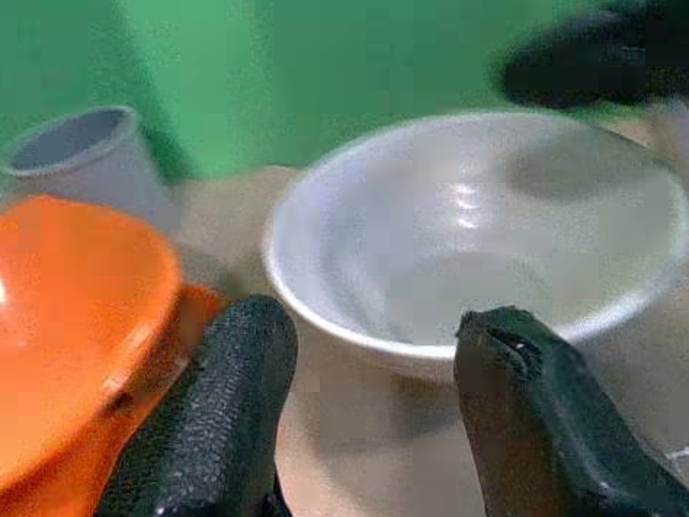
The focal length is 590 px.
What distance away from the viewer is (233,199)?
1.303 ft

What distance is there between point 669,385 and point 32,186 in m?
0.314

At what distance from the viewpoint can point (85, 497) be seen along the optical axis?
22.4cm

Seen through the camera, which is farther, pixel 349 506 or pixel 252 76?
pixel 252 76

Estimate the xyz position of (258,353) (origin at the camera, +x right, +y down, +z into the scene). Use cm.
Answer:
(-1.2, 1.3, 7.9)

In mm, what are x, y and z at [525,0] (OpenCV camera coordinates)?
(100, -143, 334)

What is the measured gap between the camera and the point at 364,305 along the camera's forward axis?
0.278m

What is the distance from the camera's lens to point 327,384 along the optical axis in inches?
10.34

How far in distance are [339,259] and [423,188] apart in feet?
0.193

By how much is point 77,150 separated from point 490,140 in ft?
0.823

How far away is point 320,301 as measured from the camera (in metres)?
0.252

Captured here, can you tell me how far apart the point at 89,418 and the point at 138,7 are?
25.8 cm

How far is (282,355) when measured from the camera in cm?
9.0

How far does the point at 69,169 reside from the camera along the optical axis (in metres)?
0.304

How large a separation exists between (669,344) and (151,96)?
0.327 metres

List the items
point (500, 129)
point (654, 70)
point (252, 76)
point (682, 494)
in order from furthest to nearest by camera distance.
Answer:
1. point (252, 76)
2. point (500, 129)
3. point (654, 70)
4. point (682, 494)

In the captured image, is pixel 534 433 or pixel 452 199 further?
pixel 452 199

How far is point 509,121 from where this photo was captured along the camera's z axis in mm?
288

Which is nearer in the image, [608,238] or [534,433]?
[534,433]

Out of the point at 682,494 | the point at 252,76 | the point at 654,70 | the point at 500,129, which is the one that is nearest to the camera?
the point at 682,494

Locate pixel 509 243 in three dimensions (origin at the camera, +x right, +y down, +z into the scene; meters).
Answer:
(0.078, -0.007, 0.286)

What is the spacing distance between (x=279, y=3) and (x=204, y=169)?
128mm

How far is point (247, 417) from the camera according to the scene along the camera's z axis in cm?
6.7
